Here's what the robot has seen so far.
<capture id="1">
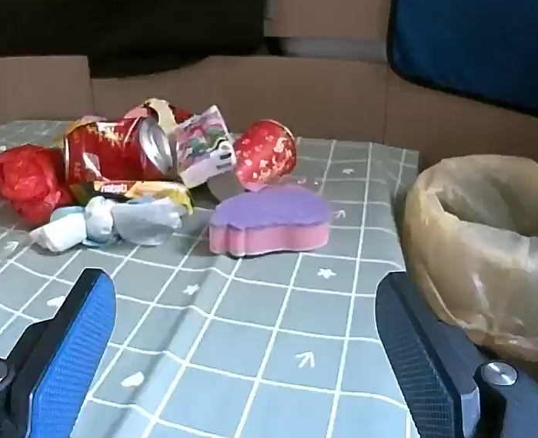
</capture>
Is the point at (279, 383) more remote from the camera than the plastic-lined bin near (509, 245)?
no
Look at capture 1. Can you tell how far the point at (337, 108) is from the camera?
around 61.1 cm
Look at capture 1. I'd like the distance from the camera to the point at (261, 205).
around 40.7 cm
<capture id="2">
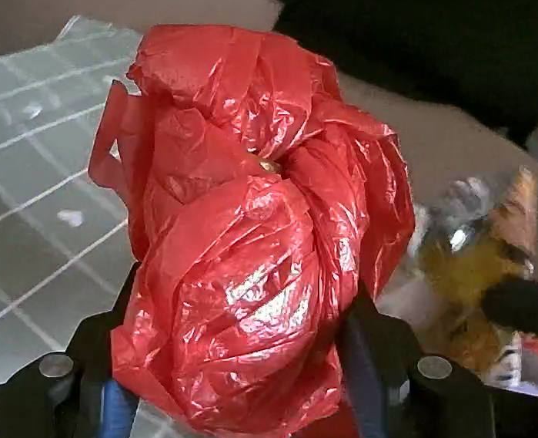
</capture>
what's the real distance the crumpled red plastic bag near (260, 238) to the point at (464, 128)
around 40.4 cm
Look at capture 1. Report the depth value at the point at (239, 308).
around 34.2 cm
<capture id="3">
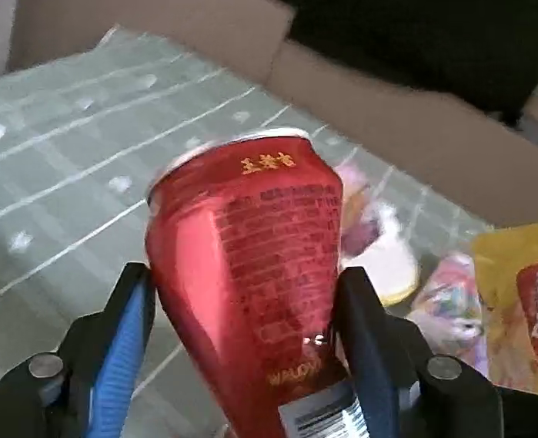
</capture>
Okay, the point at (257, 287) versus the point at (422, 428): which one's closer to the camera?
the point at (422, 428)
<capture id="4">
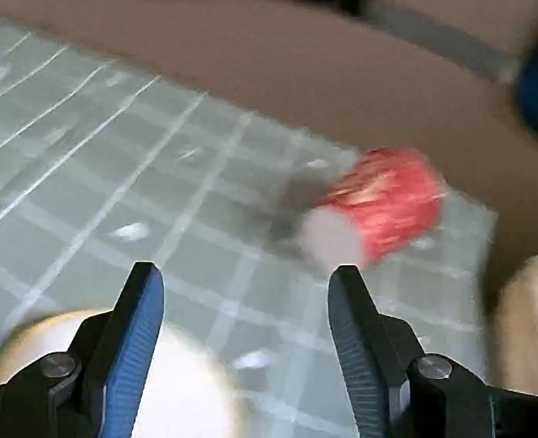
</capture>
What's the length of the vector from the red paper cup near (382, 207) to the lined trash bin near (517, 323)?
around 12.8 cm
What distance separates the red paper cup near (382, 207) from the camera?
around 29.2 cm
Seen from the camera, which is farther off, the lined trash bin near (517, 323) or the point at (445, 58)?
the point at (445, 58)
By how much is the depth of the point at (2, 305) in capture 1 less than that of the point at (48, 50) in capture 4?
7.4 cm
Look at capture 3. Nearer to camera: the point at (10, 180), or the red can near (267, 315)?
the red can near (267, 315)
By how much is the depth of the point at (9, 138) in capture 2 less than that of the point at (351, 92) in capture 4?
13.5 cm
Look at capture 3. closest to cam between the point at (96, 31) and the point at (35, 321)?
the point at (35, 321)
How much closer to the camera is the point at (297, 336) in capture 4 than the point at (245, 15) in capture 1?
29.9 cm
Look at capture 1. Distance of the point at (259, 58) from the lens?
around 59.8 cm
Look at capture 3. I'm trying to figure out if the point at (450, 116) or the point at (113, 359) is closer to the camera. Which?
the point at (113, 359)
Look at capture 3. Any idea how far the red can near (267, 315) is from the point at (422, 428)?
around 4.4 cm
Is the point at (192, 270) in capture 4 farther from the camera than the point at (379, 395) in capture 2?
yes
